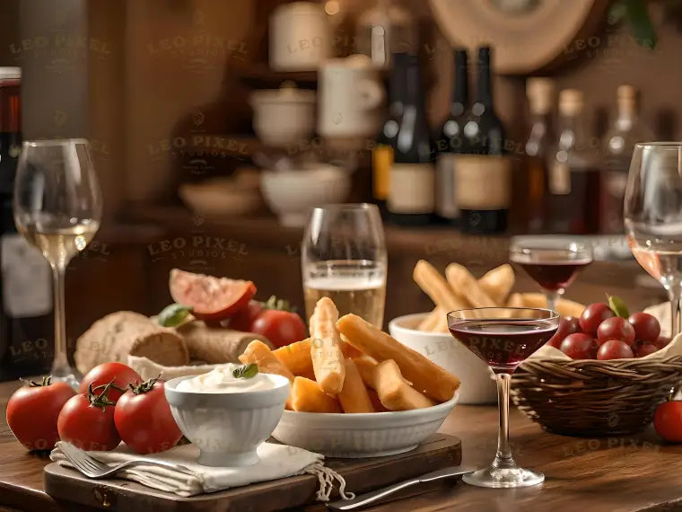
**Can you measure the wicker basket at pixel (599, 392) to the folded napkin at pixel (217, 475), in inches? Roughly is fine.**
Roughly 14in.

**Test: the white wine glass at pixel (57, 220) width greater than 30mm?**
Yep.

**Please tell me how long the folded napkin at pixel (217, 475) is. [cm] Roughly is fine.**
Roughly 21cm.

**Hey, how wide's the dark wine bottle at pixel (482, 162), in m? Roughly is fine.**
Roughly 0.08m.

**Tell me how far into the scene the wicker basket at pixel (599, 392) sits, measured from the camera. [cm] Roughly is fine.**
Roughly 154cm.

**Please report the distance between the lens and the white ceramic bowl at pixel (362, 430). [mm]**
Roughly 1439mm.

